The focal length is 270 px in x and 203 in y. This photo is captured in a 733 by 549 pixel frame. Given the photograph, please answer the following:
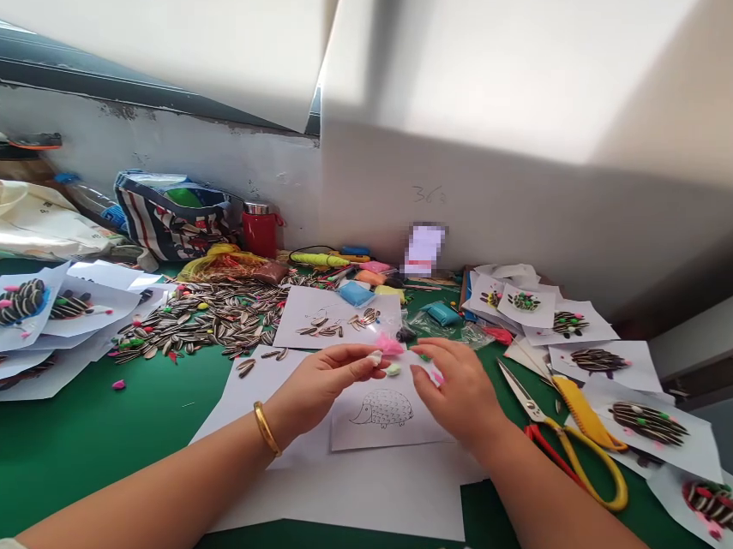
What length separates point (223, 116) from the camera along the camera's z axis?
19.24 inches

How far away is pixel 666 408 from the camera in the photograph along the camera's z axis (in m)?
0.361

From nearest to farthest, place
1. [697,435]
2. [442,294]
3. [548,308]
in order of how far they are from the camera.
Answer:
1. [697,435]
2. [548,308]
3. [442,294]

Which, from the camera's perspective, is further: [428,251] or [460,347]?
[428,251]

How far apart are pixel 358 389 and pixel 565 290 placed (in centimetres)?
60.6

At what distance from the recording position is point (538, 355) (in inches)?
17.96

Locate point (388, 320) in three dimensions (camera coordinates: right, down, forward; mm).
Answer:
(40, 109, 485)

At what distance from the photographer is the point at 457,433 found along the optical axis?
274 mm

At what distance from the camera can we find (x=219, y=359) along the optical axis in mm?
412

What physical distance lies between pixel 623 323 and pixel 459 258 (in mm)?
570

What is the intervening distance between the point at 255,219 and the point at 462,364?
51.5cm

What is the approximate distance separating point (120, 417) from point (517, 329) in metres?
0.598

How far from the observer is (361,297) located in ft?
1.721

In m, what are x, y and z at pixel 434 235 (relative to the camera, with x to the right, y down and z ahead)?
(0.158, -0.119, 0.615)

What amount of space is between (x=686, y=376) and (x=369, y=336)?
742 mm

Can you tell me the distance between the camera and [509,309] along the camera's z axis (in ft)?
1.710

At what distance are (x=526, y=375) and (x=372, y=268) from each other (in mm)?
389

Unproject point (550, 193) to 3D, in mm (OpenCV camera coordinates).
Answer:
(362, -212, 508)

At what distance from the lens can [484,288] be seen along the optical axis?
1.944 feet

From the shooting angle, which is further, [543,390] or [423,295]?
[423,295]

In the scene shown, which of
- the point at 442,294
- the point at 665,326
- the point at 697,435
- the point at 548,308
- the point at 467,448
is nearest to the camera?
the point at 467,448

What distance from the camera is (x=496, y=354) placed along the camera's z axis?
1.517 feet

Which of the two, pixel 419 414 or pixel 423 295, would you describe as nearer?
pixel 419 414
